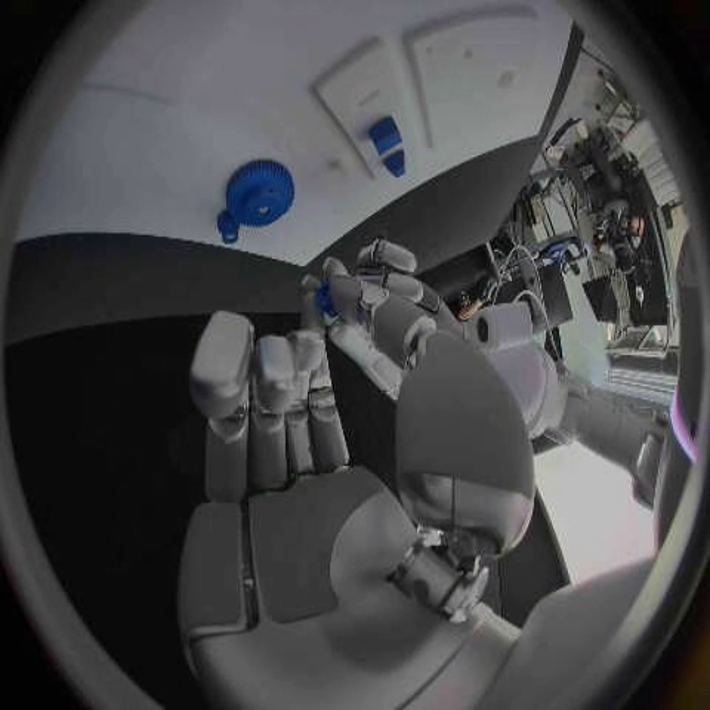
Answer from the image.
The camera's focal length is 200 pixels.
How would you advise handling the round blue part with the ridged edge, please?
Grip it gently by its rim.
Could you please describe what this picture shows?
A fisheye view shows a grey robotic hand in the foreground, another robotic hand beyond it, and several blue parts on a light surface, with a cluttered work area to the right.
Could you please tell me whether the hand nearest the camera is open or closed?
The nearest hand is open.
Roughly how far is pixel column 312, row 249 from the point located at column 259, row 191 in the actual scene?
15.6 centimetres.
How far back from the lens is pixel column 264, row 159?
12.1 centimetres.
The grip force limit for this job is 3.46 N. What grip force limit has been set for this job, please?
3.46 N
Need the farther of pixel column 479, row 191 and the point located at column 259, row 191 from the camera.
Pixel column 479, row 191.
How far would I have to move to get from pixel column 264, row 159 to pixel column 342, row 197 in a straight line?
10.2 centimetres.
